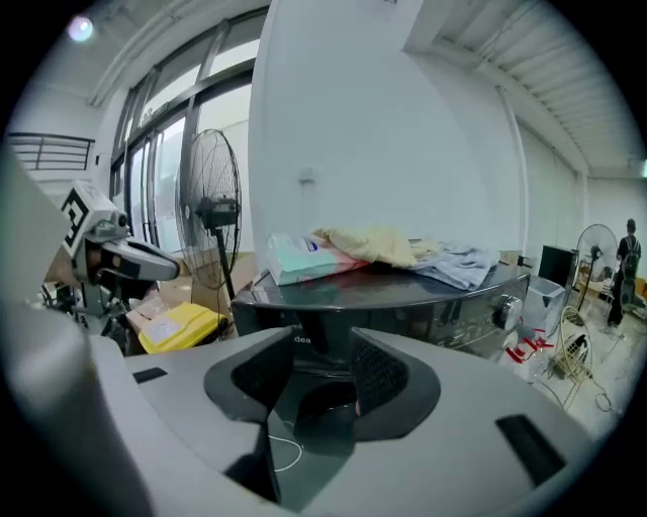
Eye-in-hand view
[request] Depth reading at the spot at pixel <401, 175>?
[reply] approximately 830 millimetres
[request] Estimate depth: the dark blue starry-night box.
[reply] not in frame
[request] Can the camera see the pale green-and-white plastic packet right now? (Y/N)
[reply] Y
